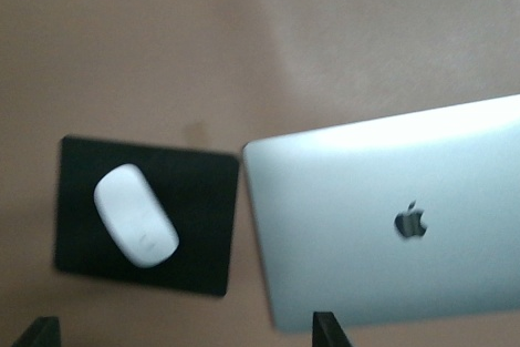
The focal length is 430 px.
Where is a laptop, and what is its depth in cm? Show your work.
Location: (411, 222)
Edges: (399, 116), (433, 317)
Span in the image = √((433 − 399)² + (317 − 116)²) = 204 px
Actual span ≈ 21.0 cm
Distance = focal length × actual span ÷ span in the image = 430 × 21.0 ÷ 204 = 44.3 cm
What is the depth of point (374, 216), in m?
0.438
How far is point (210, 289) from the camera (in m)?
0.476
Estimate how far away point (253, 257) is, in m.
0.466
